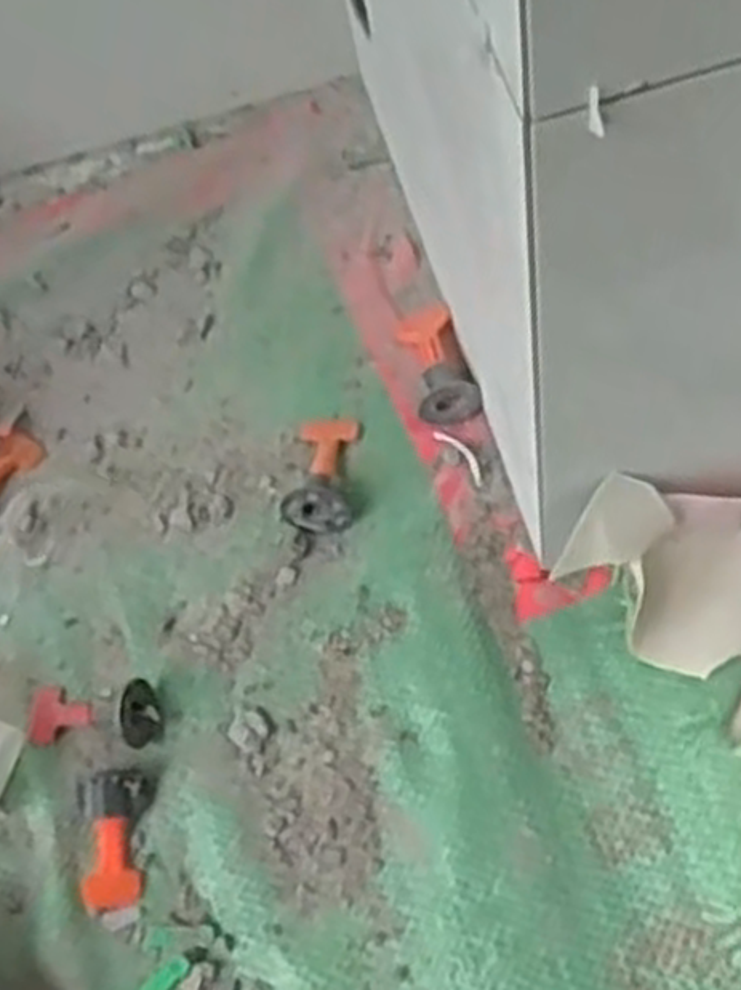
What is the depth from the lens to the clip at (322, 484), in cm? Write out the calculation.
Edge pixels: (323, 419), (314, 534)
Real span across the view: about 5.5 cm
Span in pixels = sqrt((323 - 314)^2 + (534 - 419)^2) = 115 px
Focal length: about 1290 px
Depth = focal length * real span / span in pixels = 1290 * 5.5 / 115 = 61.7 cm
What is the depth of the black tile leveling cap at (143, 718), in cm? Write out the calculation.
Edge pixels: (132, 678), (144, 747)
Real span across the view: about 3.1 cm
Span in pixels = sqrt((144 - 132)^2 + (747 - 678)^2) = 70 px
Depth = focal length * real span / span in pixels = 1290 * 3.1 / 70 = 57.1 cm
